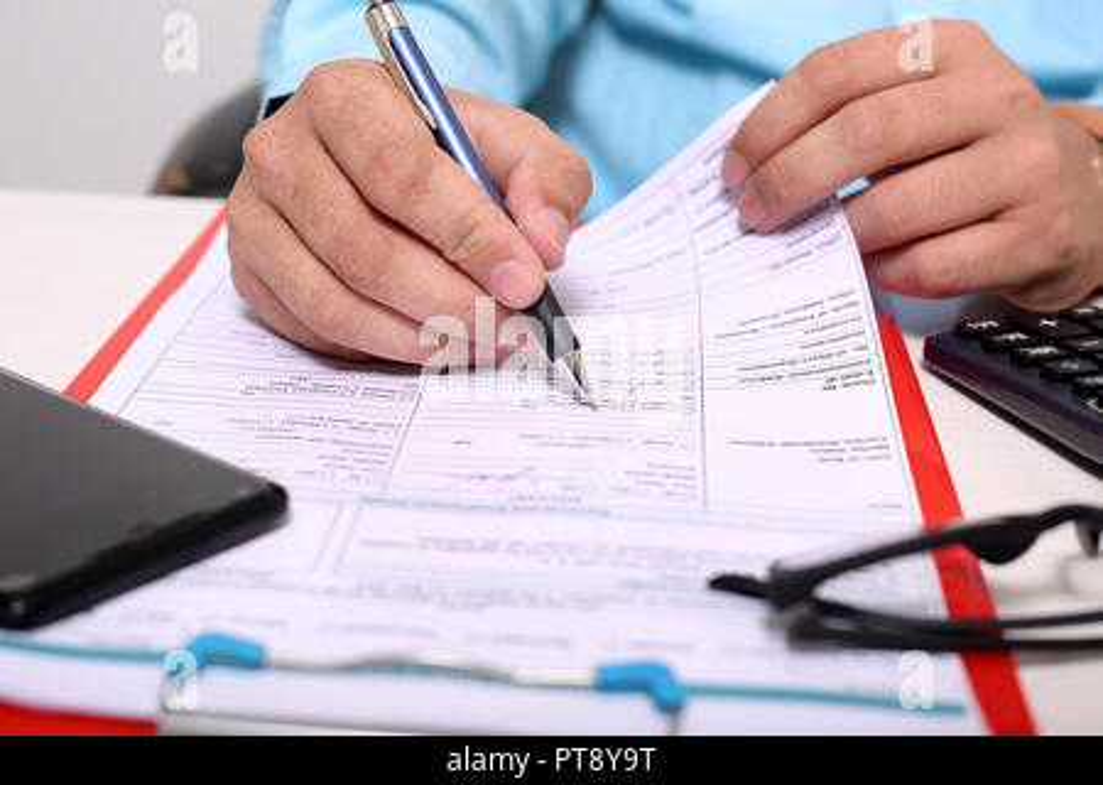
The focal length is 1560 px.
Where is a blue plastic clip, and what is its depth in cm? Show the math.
Pixel: (645, 683)
Opposite edges: (599, 670), (687, 695)
Apparent span = sqrt((687 - 599)**2 + (695 - 670)**2) = 91 px
True span ~ 2.0 cm
Distance from the camera = focal length * true span / apparent span = 1560 * 2.0 / 91 = 34.3 cm
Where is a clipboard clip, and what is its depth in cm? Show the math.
Pixel: (413, 663)
Opposite edges: (162, 688), (677, 683)
Apparent span = sqrt((677 - 162)**2 + (688 - 683)**2) = 515 px
True span ~ 11.4 cm
Distance from the camera = focal length * true span / apparent span = 1560 * 11.4 / 515 = 34.5 cm
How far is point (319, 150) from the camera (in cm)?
48.1
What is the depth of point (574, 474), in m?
0.422
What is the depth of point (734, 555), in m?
0.389
